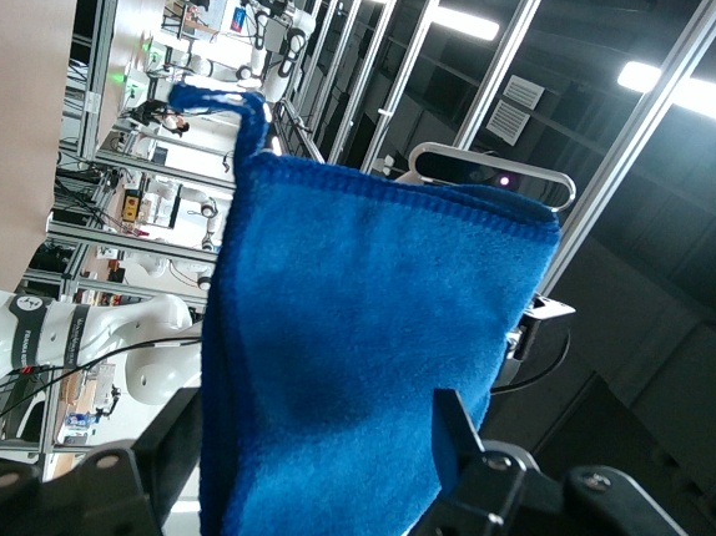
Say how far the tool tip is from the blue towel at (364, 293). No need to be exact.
The blue towel at (364, 293) is 5 cm away.
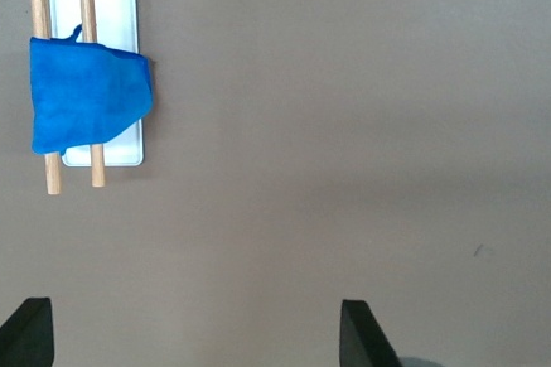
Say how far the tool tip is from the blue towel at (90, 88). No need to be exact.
The blue towel at (90, 88) is 39 cm away.
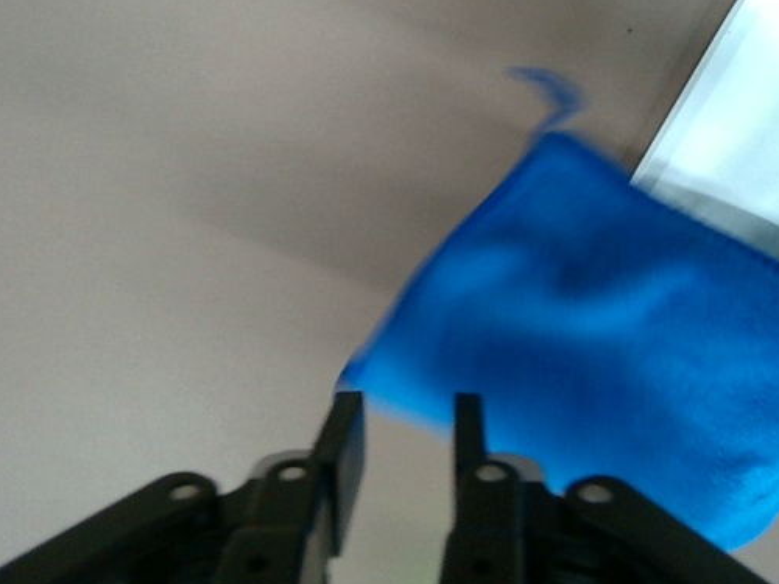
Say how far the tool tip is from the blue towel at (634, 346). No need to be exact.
The blue towel at (634, 346) is 13 cm away.
